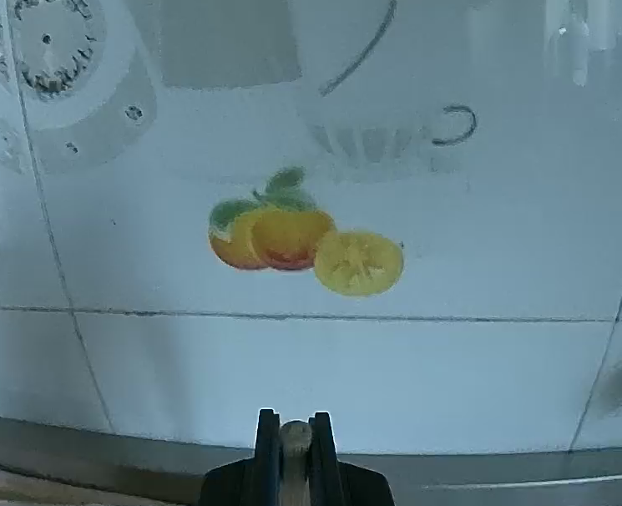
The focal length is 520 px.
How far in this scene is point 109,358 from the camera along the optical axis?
31.2 centimetres

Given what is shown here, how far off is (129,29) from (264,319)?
17.1 centimetres

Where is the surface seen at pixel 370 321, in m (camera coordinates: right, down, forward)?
(0.033, 0.038, 0.280)

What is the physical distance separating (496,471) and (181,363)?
0.219 metres

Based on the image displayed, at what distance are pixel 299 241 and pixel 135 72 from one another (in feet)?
0.391

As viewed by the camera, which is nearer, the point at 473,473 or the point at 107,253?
the point at 107,253

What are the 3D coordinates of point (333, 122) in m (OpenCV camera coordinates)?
(0.011, -0.061, 0.234)

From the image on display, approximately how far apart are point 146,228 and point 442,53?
17.4 cm

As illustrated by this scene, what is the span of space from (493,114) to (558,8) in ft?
0.204

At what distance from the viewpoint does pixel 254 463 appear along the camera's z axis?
9.6 centimetres

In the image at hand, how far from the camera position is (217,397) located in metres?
0.317

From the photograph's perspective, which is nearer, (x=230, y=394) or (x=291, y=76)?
(x=291, y=76)

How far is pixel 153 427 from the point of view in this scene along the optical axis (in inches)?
13.25

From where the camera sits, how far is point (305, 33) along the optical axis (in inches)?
8.52

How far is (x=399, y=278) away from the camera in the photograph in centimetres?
26.6

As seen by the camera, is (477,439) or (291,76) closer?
(291,76)

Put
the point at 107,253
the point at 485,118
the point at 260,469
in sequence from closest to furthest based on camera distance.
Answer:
the point at 260,469, the point at 485,118, the point at 107,253

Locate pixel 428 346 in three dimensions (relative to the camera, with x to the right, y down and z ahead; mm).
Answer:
(67, 52, 284)

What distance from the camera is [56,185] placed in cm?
26.0

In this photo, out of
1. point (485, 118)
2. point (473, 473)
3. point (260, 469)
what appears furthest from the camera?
point (473, 473)

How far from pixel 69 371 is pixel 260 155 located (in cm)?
20.8

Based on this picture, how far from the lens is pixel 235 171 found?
9.79 inches

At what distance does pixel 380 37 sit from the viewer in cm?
21.4
